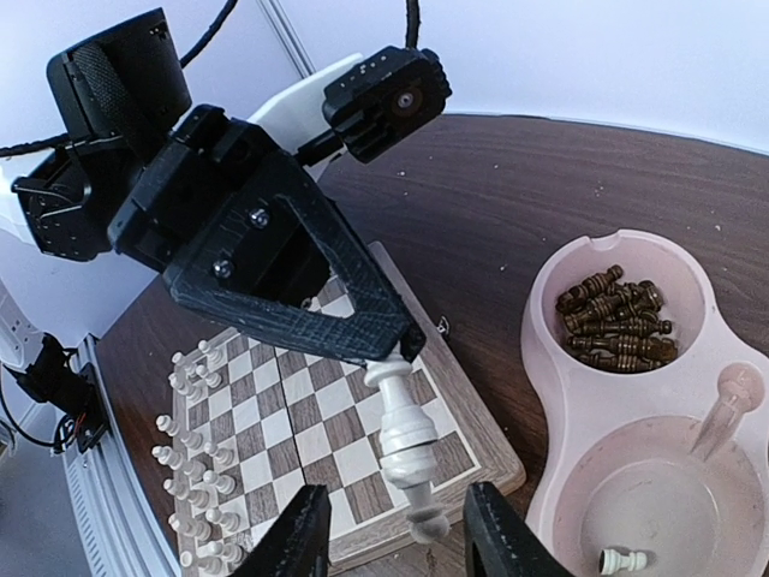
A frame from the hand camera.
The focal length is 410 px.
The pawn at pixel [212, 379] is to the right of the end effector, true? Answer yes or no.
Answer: No
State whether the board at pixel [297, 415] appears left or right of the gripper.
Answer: left
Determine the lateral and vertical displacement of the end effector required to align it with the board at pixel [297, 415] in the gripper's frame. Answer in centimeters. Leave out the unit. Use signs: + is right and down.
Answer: -8.0, 14.2
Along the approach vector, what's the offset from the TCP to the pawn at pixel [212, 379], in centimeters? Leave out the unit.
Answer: 24.9
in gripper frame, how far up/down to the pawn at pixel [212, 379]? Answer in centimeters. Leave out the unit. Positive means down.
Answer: 15.4
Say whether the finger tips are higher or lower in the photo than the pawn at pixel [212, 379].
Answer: Lower
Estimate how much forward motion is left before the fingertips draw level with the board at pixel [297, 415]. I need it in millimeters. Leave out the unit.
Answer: 190
